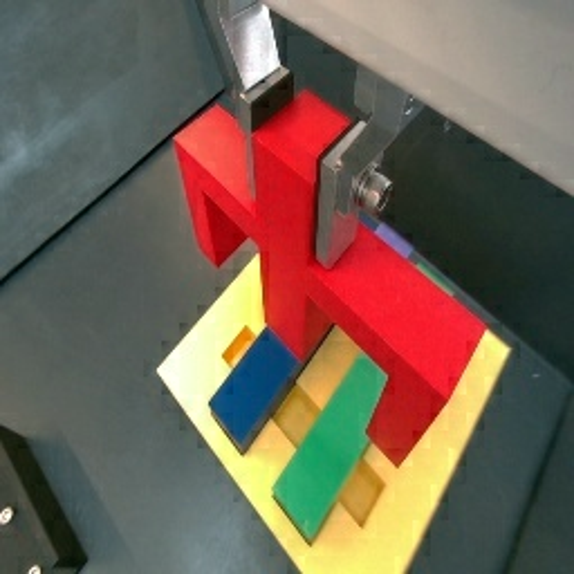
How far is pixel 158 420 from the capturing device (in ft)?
1.155

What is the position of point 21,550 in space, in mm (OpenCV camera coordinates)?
(-226, 172, 302)

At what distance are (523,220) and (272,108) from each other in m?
0.285

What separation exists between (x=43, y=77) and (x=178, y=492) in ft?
1.320

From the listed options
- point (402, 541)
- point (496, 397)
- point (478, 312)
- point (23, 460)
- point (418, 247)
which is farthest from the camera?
point (418, 247)

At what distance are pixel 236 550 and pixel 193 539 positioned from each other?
0.128ft

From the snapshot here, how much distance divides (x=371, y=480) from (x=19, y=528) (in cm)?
31.2

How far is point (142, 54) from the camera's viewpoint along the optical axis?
18.97 inches

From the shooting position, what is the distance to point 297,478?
0.255 m

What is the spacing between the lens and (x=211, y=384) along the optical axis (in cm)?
31.1

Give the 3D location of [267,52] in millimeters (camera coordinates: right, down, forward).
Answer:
(-5, -66, 131)

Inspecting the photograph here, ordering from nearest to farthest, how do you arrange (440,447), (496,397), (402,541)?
(402,541)
(440,447)
(496,397)

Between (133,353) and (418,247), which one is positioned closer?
(133,353)

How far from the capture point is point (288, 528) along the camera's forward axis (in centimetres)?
26.6

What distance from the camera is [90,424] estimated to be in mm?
350

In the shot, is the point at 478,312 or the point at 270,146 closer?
the point at 270,146

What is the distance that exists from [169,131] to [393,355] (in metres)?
0.463

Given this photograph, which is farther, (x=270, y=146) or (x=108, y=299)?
(x=108, y=299)

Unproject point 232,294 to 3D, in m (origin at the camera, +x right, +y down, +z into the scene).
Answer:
(-0.048, 0.006, 0.346)

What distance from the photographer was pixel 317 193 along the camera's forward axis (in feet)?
0.415

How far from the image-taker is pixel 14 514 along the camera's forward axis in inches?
12.34

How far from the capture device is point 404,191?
0.403 m

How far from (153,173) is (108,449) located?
0.277m
